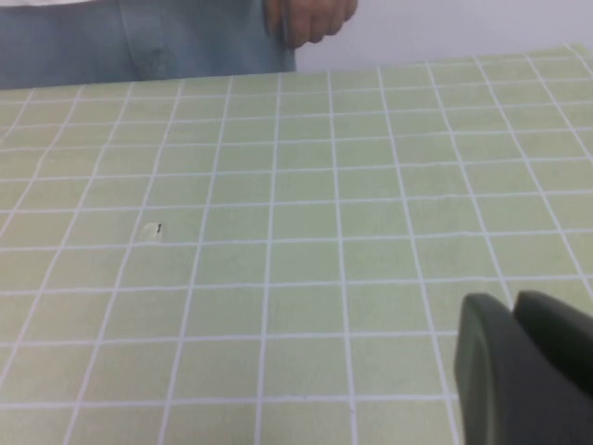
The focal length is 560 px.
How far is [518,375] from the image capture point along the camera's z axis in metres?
0.08

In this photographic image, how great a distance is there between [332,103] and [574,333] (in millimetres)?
442

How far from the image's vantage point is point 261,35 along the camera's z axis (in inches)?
22.97

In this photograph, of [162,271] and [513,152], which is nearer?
[162,271]

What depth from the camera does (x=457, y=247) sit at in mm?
376

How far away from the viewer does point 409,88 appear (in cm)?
52.8

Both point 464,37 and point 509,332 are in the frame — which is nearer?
point 509,332

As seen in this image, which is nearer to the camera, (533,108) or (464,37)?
(533,108)

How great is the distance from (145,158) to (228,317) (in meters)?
0.19

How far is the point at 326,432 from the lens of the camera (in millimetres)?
287

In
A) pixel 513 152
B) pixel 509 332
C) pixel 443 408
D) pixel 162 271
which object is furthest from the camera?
pixel 513 152

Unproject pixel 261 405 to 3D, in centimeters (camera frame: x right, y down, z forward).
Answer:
(-1.8, 9.1, 30.0)

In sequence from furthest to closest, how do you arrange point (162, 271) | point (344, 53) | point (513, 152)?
point (344, 53)
point (513, 152)
point (162, 271)

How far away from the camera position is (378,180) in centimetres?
43.2

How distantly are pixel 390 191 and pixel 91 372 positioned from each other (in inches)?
9.44

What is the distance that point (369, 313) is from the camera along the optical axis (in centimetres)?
33.9

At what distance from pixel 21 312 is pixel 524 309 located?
12.95 inches

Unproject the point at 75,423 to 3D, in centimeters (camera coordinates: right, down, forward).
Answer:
(-11.5, 9.9, 29.7)

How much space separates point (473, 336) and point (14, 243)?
14.74 inches

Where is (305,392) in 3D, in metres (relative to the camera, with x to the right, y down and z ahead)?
(0.006, 0.085, 0.304)

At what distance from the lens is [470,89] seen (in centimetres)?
52.0

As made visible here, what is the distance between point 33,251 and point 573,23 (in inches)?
23.60

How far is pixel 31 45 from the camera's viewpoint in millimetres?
562
